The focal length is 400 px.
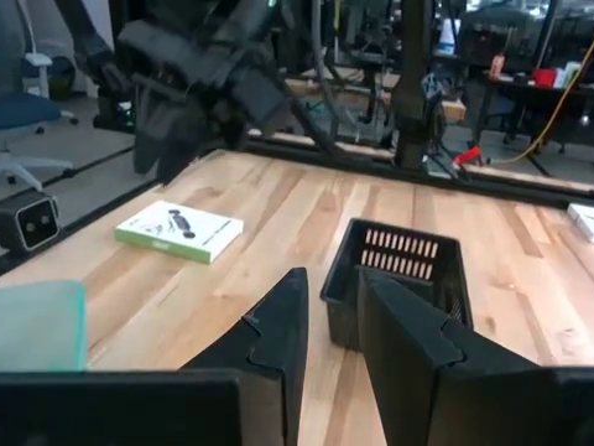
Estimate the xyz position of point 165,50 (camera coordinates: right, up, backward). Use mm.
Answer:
(-94, 124, -287)

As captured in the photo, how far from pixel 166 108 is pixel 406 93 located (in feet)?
1.403

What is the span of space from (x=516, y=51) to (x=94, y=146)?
3.711 m

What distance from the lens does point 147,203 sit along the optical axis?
536 millimetres

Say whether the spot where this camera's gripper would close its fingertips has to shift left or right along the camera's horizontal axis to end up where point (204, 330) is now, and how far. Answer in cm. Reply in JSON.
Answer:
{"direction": "left", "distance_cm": 8.9}

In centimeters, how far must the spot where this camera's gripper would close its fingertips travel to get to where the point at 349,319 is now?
20.3

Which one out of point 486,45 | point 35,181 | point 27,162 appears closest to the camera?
point 35,181

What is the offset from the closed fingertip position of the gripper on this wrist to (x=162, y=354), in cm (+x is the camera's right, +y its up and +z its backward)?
(-11.4, -8.3, -20.0)

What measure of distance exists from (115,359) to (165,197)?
29.5 centimetres

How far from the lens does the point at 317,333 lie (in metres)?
0.345

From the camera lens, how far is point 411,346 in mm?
69

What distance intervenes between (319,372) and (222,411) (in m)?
0.291

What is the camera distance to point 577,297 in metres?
0.429

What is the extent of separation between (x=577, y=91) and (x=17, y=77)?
173.24 inches

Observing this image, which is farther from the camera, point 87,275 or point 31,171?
point 31,171

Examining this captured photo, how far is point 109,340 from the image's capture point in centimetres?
31.7

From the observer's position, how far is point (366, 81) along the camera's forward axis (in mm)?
1689

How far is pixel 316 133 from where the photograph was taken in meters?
0.722

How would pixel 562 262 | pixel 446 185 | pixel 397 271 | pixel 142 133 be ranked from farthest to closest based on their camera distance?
pixel 446 185
pixel 562 262
pixel 397 271
pixel 142 133

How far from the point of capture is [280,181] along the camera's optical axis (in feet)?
2.164

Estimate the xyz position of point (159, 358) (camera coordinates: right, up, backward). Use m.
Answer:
(-0.104, -0.102, -0.305)

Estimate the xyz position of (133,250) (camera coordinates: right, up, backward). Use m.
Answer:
(-0.174, -0.030, -0.431)

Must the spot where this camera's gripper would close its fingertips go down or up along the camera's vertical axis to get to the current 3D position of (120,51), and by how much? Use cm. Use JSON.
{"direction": "up", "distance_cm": 14.2}

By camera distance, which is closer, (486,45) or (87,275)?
(87,275)

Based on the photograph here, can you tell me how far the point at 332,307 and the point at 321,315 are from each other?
70 mm

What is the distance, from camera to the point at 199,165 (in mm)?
689

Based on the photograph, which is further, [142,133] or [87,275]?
[87,275]
